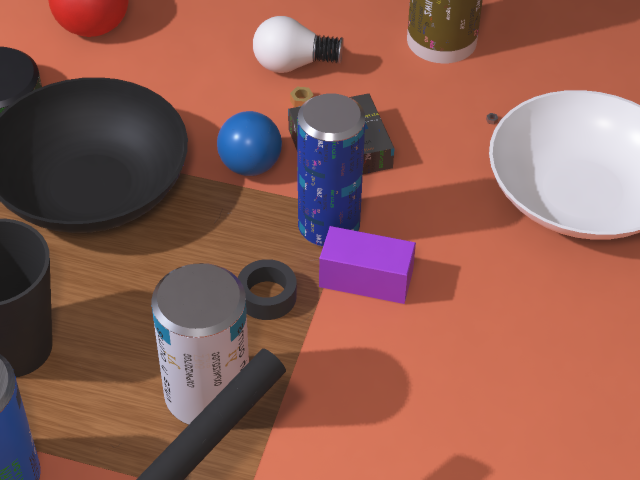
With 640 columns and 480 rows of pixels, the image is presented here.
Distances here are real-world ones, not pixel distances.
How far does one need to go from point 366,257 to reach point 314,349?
0.09m

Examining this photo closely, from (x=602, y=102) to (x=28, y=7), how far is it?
0.57m

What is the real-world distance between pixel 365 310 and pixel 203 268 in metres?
0.18

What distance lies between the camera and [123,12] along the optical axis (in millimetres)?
1271

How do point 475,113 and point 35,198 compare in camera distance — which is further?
point 475,113

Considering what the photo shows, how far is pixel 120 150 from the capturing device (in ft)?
3.88

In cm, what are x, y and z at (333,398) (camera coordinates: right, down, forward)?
(1.0, 12.2, 101.8)

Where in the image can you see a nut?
(299, 94)

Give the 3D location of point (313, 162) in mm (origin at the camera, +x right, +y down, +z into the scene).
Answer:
(-5, -61, 1040)

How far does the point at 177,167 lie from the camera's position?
44.42 inches

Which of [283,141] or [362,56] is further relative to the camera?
[362,56]

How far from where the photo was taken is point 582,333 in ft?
3.48

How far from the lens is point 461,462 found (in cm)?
98.2

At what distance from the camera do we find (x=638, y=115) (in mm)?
1177

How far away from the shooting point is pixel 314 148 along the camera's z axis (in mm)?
1028

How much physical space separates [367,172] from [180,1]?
0.30m

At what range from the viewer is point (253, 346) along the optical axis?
104.9cm

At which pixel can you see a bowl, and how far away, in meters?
[572, 162], 1.181 meters

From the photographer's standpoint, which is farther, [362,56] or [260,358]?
[362,56]
